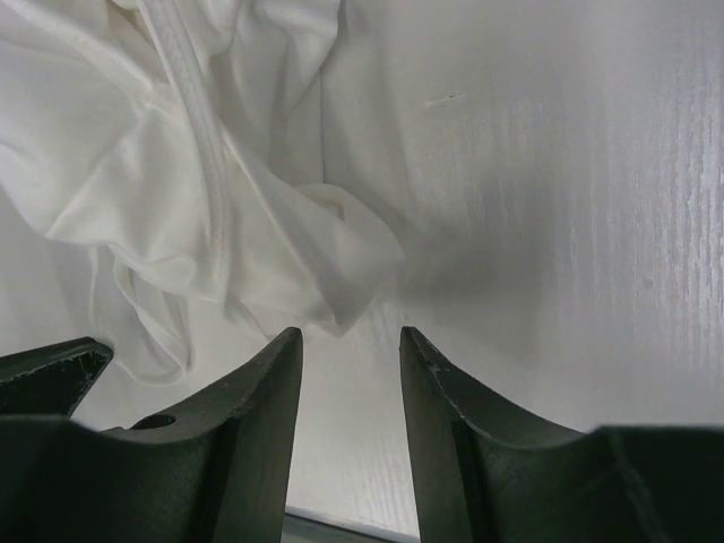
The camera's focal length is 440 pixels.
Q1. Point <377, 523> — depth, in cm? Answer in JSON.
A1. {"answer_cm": 19.8}

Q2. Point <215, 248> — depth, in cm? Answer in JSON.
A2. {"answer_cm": 13.6}

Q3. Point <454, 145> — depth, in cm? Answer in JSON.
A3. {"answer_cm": 13.6}

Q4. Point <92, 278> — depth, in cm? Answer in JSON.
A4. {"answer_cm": 23.7}

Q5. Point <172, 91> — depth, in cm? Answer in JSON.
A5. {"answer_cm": 11.9}

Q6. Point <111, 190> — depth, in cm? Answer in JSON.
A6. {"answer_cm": 12.4}

